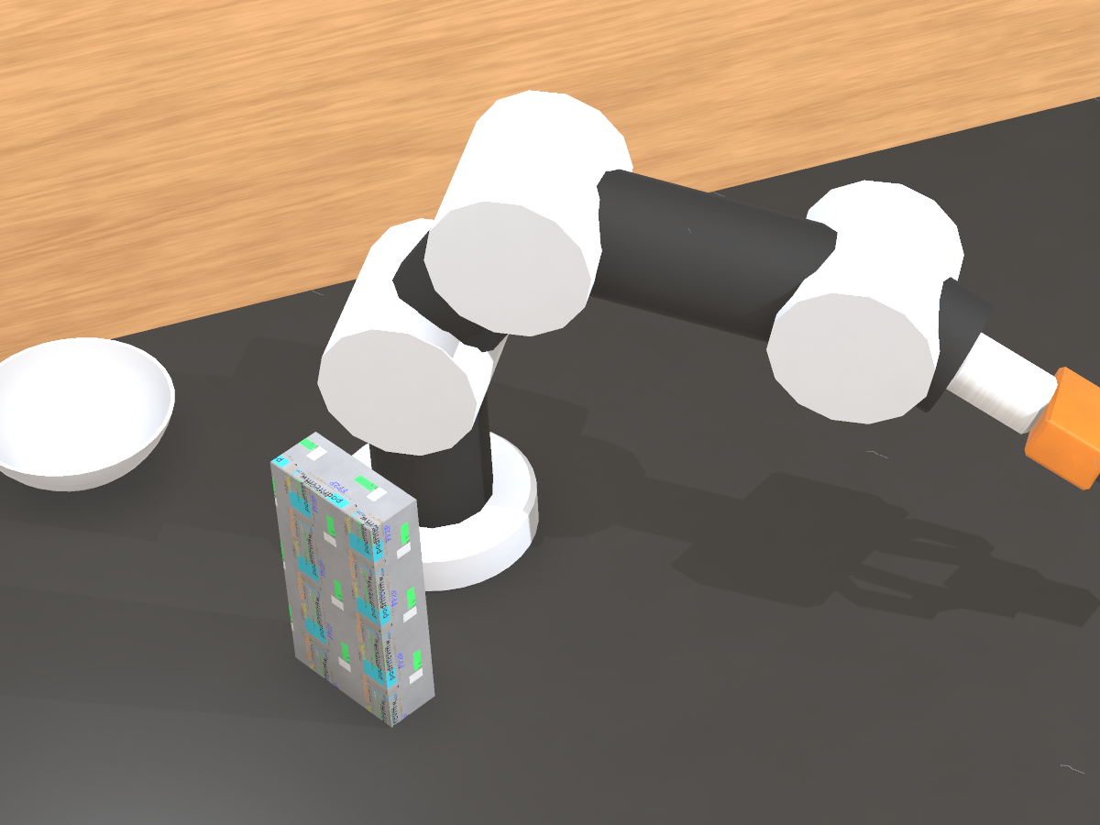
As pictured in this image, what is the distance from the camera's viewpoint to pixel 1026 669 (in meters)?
2.313

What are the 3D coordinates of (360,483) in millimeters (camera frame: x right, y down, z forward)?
(-119, 45, 2213)

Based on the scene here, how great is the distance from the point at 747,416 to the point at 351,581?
399 millimetres

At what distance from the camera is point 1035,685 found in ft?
7.552

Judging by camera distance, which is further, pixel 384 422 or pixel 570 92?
pixel 570 92

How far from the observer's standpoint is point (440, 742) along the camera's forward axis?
90.01 inches

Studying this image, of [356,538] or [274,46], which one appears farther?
[274,46]

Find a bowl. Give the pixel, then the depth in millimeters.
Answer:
[81,412], 2539 millimeters

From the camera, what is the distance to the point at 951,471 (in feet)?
8.069

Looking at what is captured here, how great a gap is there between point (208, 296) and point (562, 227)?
0.656 m

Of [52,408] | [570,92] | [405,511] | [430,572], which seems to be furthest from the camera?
[570,92]

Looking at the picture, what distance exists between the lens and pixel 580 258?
217.4 centimetres

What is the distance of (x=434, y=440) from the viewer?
7.572 feet

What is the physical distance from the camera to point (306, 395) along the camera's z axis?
2551mm

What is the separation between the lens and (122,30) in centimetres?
257.6

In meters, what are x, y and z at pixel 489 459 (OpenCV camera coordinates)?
(-0.041, 0.032, 2.390)

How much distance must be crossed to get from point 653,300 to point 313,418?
15.43 inches

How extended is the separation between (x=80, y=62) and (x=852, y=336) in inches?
26.90
